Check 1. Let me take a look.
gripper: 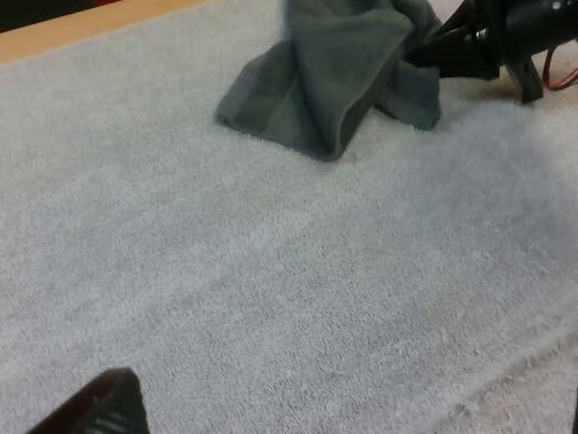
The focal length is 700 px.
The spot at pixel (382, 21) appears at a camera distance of 62 centimeters.
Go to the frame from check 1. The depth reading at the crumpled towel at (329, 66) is 60 centimeters.
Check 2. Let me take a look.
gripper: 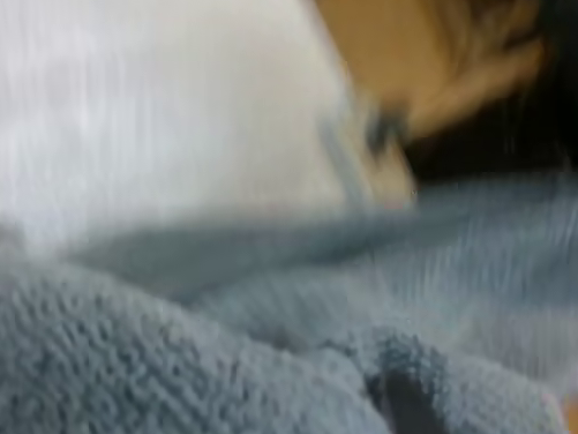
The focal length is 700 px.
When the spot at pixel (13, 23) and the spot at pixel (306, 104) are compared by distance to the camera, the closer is the spot at pixel (13, 23).
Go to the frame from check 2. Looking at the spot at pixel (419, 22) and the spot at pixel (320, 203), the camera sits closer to the spot at pixel (320, 203).
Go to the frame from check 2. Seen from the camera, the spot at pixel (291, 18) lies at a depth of 59 centimeters.
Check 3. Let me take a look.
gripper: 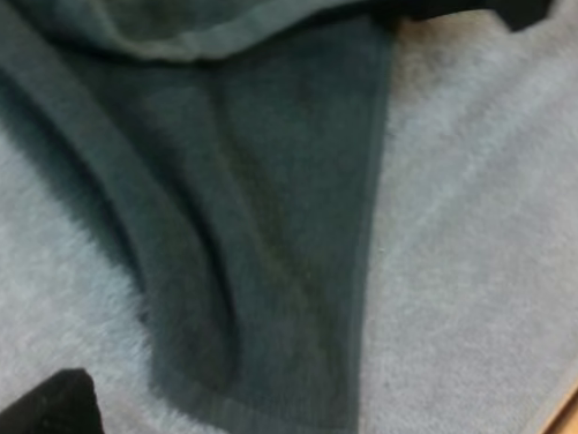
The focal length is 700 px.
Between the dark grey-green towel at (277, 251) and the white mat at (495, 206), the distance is 13 centimeters.
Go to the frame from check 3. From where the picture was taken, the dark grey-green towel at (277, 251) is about 34 centimeters away.
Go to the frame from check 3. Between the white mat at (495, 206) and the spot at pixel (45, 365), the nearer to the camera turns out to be the spot at pixel (45, 365).
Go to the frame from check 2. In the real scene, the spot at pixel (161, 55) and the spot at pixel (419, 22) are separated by 103 centimeters, point to point.
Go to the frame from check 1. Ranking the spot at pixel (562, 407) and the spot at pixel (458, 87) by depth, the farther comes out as the spot at pixel (458, 87).
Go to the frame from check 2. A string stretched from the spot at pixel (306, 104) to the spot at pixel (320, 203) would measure 9 centimeters.
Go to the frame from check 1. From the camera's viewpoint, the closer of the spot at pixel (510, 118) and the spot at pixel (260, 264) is the spot at pixel (260, 264).
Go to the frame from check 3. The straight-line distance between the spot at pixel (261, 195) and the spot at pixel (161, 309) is 7 centimeters.
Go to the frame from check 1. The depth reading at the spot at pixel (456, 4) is 75 centimeters.
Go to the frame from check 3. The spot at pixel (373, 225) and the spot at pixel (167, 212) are 10 centimeters apart.
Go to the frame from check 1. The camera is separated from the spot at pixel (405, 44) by 62 centimeters.
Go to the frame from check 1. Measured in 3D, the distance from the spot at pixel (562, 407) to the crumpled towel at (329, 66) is 33 centimeters.
